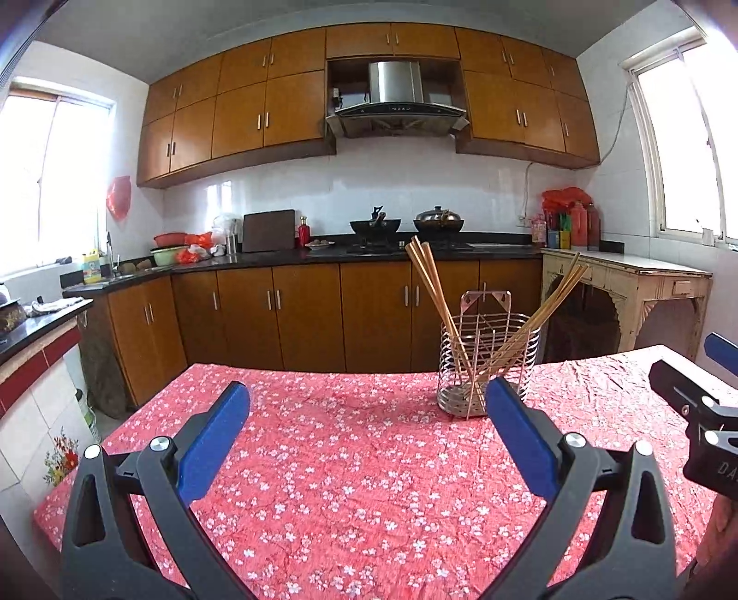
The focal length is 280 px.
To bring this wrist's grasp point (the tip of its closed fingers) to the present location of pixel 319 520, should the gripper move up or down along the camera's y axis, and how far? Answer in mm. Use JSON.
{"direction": "down", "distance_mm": 180}

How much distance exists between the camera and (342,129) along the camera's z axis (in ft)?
5.433

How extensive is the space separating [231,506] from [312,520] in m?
0.089

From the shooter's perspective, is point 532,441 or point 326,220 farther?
point 326,220

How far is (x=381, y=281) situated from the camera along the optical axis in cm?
150.3

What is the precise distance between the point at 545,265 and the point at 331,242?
1.421 meters

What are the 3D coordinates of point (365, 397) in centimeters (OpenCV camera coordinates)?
(-0.5, 15.8, 44.2)

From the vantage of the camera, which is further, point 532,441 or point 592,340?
point 592,340

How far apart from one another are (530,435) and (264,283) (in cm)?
158.8

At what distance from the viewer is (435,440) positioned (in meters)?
0.331

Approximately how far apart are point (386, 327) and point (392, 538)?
1376mm

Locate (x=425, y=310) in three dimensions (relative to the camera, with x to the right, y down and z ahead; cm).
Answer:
(31.1, 5.7, 153.2)

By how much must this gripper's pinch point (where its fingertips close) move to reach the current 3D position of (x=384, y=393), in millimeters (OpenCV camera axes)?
(27, 119, 320)

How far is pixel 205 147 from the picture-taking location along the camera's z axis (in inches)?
60.38

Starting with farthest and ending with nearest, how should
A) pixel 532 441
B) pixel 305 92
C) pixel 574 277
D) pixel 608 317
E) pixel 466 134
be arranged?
pixel 466 134 → pixel 305 92 → pixel 608 317 → pixel 574 277 → pixel 532 441

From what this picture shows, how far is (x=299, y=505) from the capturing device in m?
0.230

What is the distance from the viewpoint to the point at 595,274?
91.3cm

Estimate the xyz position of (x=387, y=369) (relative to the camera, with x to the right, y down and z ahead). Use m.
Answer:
(0.111, 0.410, 1.633)

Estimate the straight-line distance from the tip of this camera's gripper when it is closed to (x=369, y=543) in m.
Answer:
0.193

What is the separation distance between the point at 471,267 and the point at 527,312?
0.470 meters

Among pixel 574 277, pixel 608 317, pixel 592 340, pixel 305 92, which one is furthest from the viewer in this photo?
pixel 305 92

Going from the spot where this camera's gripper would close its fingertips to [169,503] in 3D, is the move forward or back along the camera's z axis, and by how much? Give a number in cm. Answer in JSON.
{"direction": "back", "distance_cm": 8.8}

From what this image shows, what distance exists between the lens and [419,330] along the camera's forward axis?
1.562 metres

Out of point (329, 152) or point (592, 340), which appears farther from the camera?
point (329, 152)

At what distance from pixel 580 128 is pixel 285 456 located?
247.7 centimetres

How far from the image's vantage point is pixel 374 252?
5.064ft

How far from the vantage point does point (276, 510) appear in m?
0.220
